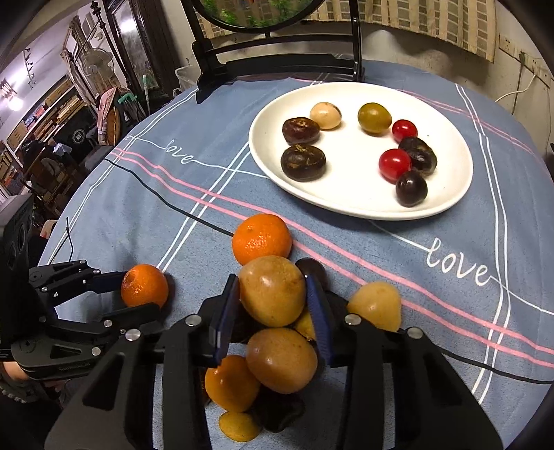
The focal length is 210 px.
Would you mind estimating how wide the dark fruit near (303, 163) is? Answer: approximately 4.2cm
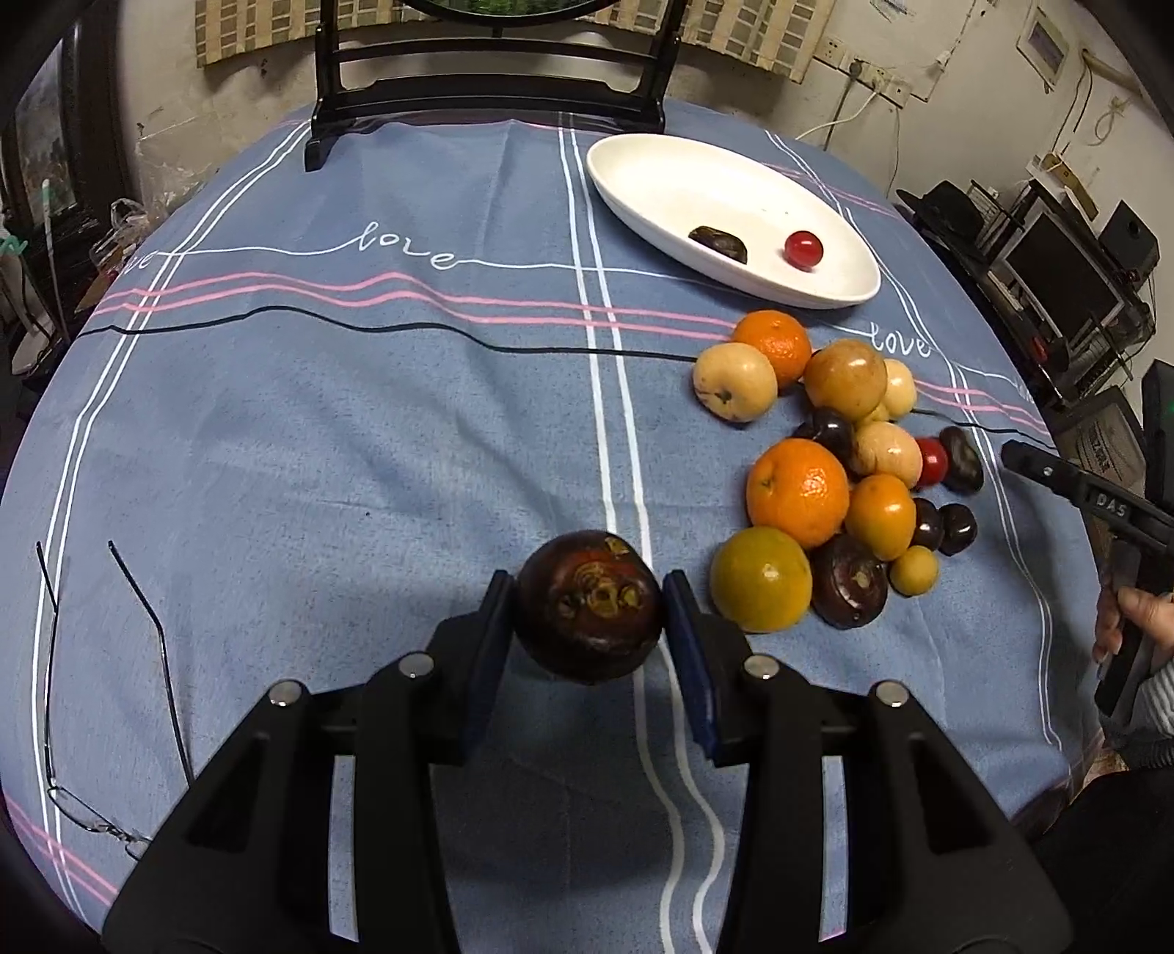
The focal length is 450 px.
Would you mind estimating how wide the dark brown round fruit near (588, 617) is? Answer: approximately 3.8cm
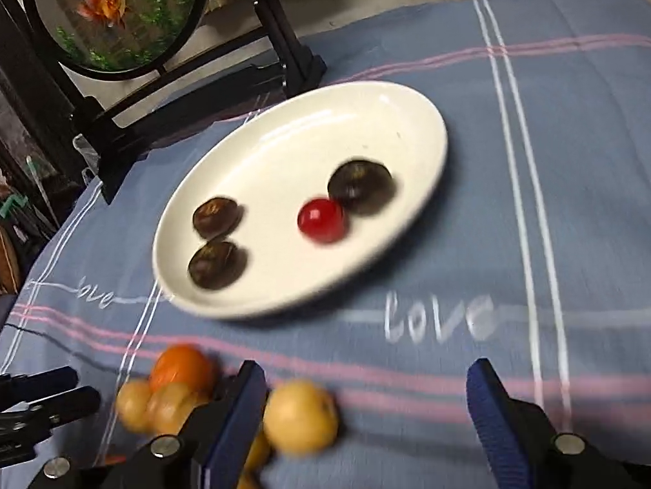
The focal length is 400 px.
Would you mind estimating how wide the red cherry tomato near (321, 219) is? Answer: approximately 3.2cm
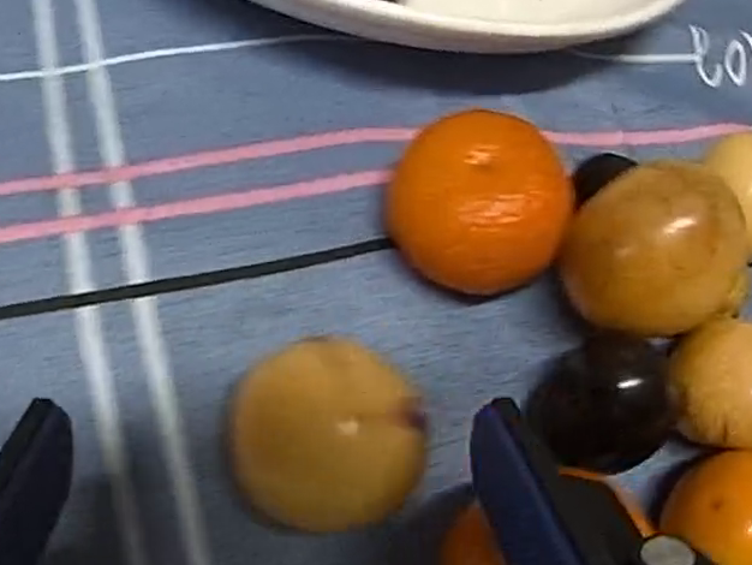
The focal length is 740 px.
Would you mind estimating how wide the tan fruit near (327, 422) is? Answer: approximately 3.9cm
